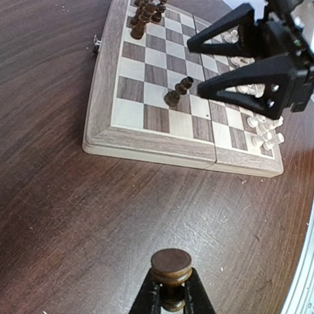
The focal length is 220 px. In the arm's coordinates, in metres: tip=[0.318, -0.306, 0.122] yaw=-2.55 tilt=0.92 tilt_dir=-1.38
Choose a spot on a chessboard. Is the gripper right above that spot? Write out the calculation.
Chessboard: at (151, 146)
Going straight down, the gripper lands at: (117, 262)
Gap right in the picture ≈ 0.020 m
Gap up in the picture ≈ 0.111 m
Picture right, in the arm's axes = (cos(yaw), sin(yaw)) = (cos(-2.55), sin(-2.55)) = (-0.830, -0.558)
Picture up, in the arm's axes = (-sin(yaw), cos(yaw)) = (0.558, -0.830)
Move = gap right × picture right + gap up × picture up = 0.020 × (-0.830, -0.558) + 0.111 × (0.558, -0.830) = (0.045, -0.103) m
New position = tip + move = (0.318, -0.306) + (0.045, -0.103) = (0.363, -0.409) m
Length of the move = √(0.045² + (-0.103)²) = 0.112 m
Lined up (within 0.02 m)? 0.112 ≥ 0.02, so no
